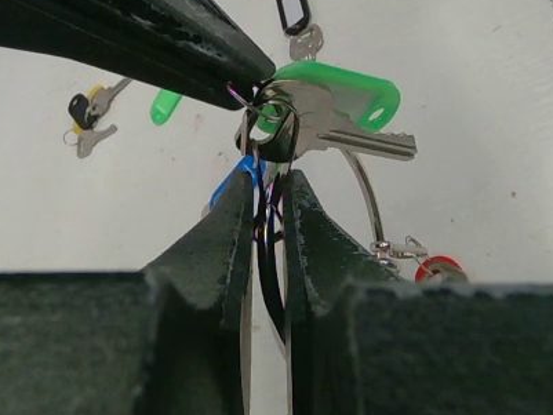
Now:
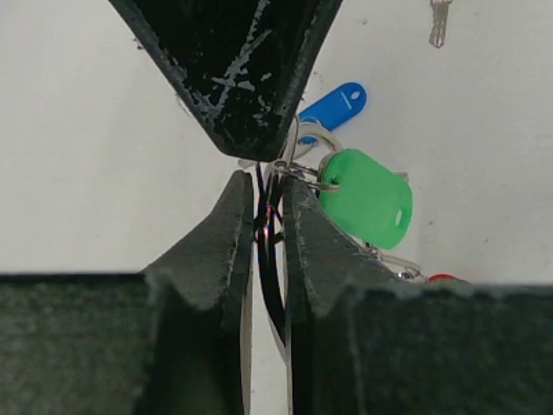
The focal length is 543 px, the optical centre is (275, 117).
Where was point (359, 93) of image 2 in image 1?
hidden
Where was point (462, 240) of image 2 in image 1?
hidden
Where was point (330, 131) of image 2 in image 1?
hidden
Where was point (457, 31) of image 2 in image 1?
hidden
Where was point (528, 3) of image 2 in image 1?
[374, 42]
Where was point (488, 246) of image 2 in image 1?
hidden
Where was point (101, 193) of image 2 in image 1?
hidden
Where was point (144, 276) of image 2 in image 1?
on the gripper
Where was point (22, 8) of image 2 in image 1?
out of view
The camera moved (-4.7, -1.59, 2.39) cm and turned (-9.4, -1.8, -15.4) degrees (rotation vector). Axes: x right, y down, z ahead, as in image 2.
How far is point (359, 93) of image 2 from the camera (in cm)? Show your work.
In image 1: hidden, so can't triangulate
Estimated depth ~ 31.0 cm
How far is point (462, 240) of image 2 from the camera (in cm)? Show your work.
In image 1: hidden, so can't triangulate
Estimated depth ~ 24.6 cm
